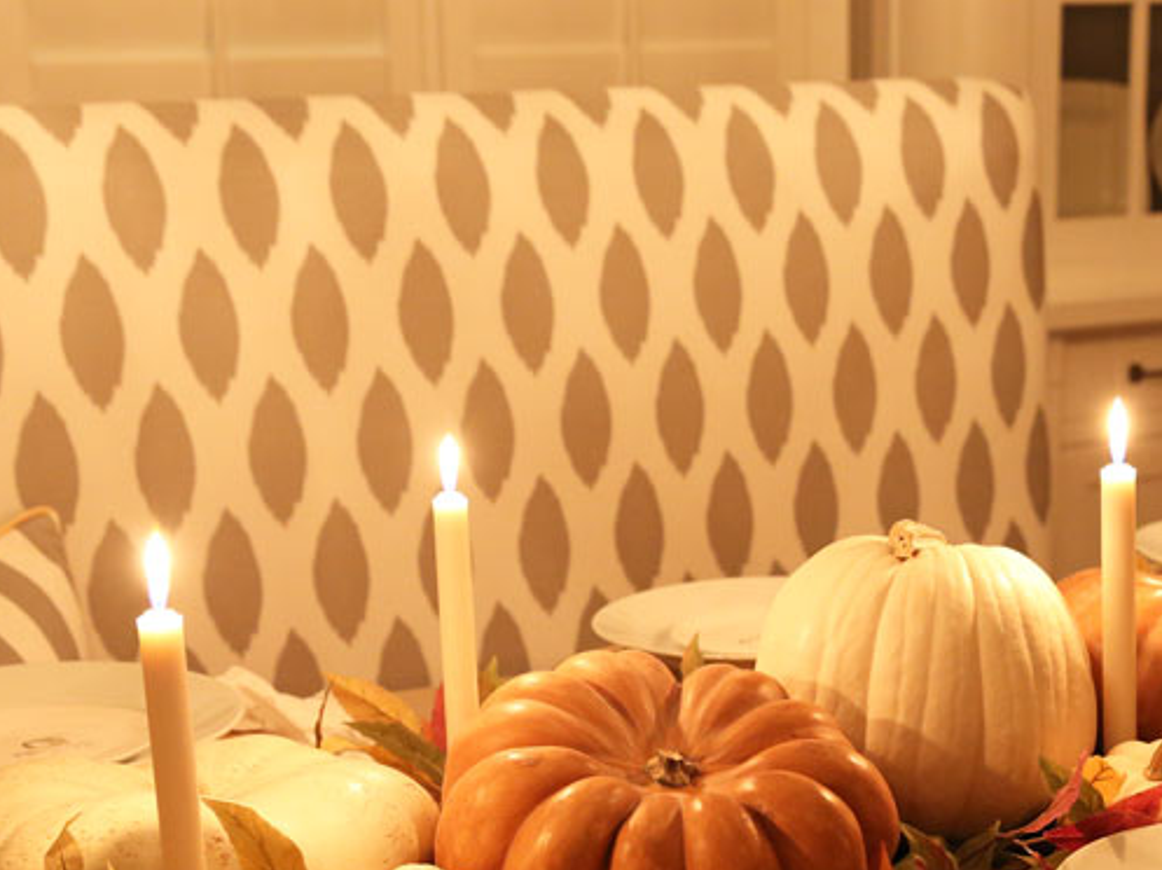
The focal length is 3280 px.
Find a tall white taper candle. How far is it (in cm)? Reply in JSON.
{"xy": [174, 763], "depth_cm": 160.2}
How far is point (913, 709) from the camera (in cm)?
191.4
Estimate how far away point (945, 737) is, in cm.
191.6
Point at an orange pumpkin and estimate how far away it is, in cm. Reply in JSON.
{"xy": [662, 824], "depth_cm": 172.8}
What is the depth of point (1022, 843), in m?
1.911
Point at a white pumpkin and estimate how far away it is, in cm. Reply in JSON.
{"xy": [127, 836], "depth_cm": 169.4}
